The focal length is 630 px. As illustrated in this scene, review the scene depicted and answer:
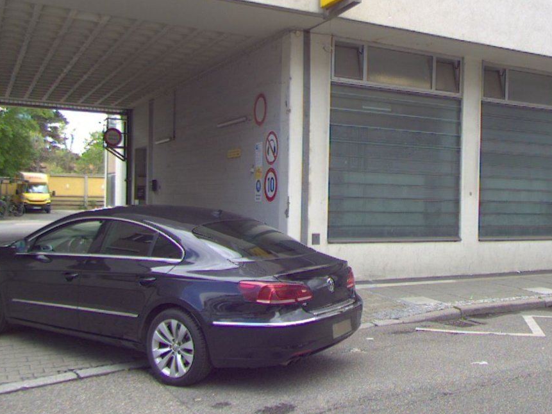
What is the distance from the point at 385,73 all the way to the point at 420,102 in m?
0.90

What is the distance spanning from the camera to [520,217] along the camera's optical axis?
12.8 metres

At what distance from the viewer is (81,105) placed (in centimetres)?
2052

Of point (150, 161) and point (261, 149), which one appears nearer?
point (261, 149)

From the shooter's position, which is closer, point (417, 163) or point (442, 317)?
point (442, 317)

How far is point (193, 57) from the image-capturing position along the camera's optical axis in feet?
44.5

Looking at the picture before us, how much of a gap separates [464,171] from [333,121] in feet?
9.89

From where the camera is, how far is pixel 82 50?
43.0ft

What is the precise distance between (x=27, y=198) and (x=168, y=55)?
37.3 metres

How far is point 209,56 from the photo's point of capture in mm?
13200

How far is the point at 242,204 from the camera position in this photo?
471 inches

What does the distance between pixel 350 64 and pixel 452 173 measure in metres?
2.91

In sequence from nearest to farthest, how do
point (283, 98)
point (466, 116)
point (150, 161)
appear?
point (283, 98) < point (466, 116) < point (150, 161)

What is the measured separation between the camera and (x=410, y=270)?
11474 mm

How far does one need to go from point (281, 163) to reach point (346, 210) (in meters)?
1.55

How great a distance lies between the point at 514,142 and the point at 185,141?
24.6ft

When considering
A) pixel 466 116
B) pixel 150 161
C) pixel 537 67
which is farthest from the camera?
pixel 150 161

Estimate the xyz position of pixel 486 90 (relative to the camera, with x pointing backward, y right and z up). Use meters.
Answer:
(-12.38, 4.24, 2.26)

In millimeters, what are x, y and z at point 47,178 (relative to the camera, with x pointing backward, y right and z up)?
(-54641, -19033, 2315)

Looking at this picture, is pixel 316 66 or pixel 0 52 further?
pixel 0 52

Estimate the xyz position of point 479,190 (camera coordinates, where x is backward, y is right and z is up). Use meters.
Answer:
(-12.23, 4.05, 0.31)

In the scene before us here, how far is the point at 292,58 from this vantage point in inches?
409

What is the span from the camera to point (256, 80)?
11.4m
